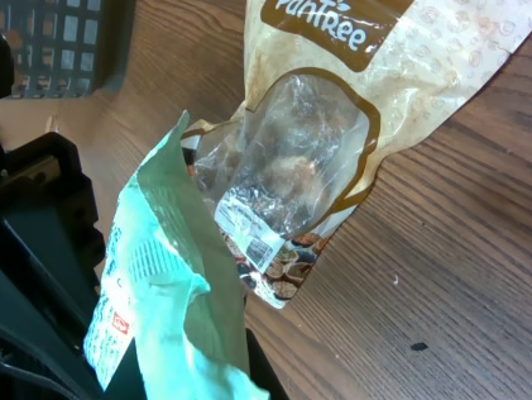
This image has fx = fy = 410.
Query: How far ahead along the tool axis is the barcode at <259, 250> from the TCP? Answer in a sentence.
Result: For the fingertips to be even with the barcode at <259, 250>, the arm must advance 0.154 m.
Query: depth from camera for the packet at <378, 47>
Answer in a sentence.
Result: The depth of the packet at <378, 47> is 0.188 m.
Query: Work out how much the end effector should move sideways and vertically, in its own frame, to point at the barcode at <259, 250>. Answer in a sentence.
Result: Aligning the claw with the barcode at <259, 250> in gripper coordinates takes 0.031 m right and 0.067 m down.
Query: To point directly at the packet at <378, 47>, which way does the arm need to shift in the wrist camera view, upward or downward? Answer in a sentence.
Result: To be aimed dead at the packet at <378, 47>, I should move in my camera view up.
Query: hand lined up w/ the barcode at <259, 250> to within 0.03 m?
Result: Nope.
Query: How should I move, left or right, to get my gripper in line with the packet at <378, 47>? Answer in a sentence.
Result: The lateral correction needed for the packet at <378, 47> is to the right.
